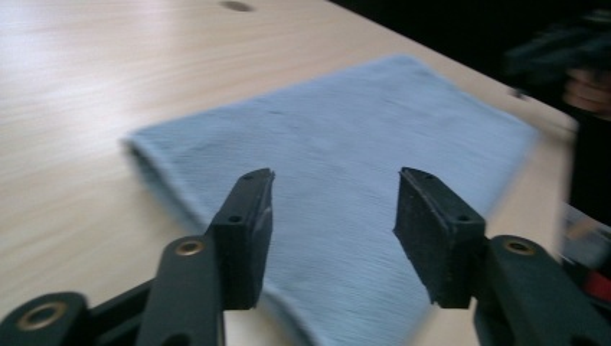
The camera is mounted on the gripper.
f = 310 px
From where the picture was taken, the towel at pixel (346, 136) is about 30.8 centimeters away.
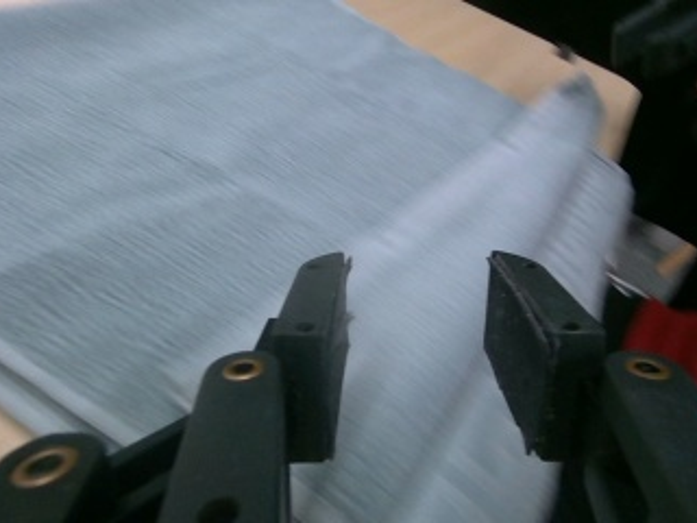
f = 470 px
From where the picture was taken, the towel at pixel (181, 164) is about 23.8 centimeters away.
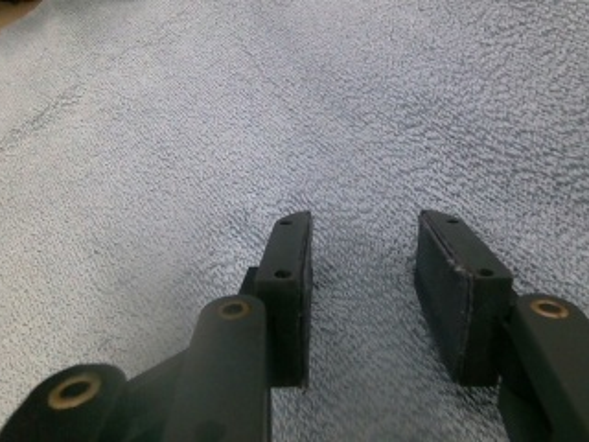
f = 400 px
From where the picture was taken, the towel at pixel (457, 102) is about 15.2 centimeters away.
